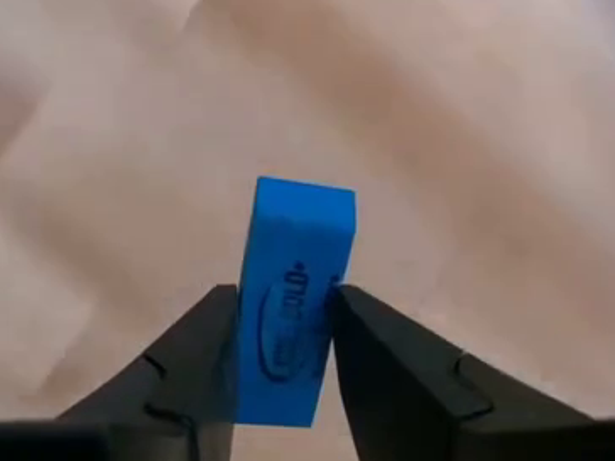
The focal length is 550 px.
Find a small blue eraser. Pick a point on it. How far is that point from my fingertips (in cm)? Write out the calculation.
Where the fingertips would meet: pixel (294, 309), depth ≈ 10.9 cm
Small blue eraser: pixel (299, 298), depth ≈ 10.4 cm
Forward = object depth − fingertip depth = 10.4 − 10.9 = -0.5 cm
Right of the fingertips ≈ 0.1 cm
Down from the fingertips ≈ -0.3 cm
Total distance = √(forward² + right² + down²) = √((-0.5)² + 0.1² + (-0.3)²) = 0.6 cm
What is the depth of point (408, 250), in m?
0.185
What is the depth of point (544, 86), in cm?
18.6
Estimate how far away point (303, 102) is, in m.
0.174
